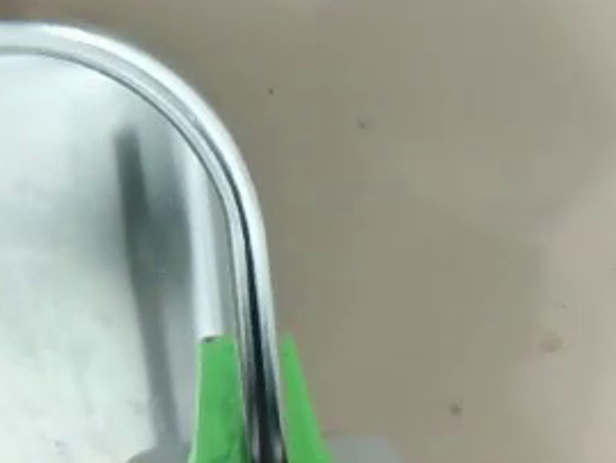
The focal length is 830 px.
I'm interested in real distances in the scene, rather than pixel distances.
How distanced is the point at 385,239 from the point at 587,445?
0.082m

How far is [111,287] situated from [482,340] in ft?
0.271

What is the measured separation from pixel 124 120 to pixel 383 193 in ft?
0.177

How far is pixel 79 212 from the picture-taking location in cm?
16.0

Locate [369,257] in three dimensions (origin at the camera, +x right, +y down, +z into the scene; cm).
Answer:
(1.3, 0.6, 17.5)

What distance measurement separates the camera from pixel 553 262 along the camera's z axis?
180mm

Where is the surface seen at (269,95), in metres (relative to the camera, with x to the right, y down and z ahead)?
(-0.007, -0.026, 0.159)

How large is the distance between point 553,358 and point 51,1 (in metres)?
0.135

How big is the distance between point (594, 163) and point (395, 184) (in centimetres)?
4.4

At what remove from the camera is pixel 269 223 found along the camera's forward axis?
169mm

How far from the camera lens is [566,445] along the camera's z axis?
0.201 meters

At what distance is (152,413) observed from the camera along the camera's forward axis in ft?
0.589

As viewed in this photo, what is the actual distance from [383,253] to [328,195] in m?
0.018

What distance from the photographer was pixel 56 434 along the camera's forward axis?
0.179 m

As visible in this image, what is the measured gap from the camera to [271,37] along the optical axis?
0.155 meters

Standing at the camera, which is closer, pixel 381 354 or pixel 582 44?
pixel 582 44

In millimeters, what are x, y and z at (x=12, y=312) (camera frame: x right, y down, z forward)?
(-62, 17, 167)

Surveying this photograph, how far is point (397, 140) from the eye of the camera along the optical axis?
16.6cm

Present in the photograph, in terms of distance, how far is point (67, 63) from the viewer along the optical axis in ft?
0.486
